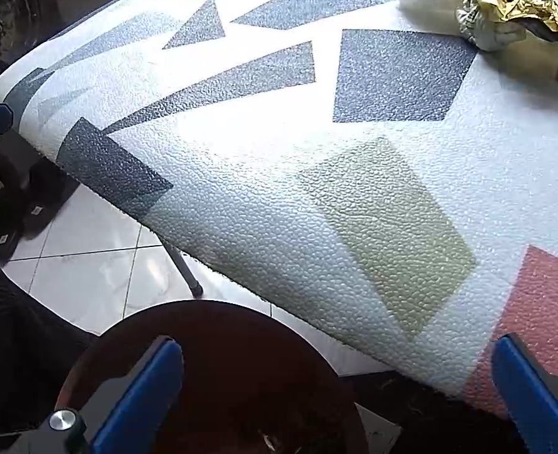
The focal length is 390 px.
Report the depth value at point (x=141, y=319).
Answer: 31 cm.
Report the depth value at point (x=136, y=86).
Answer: 25 cm.
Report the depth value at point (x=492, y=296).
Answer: 12 cm.
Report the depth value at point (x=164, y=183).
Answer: 19 cm.
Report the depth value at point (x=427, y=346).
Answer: 12 cm.
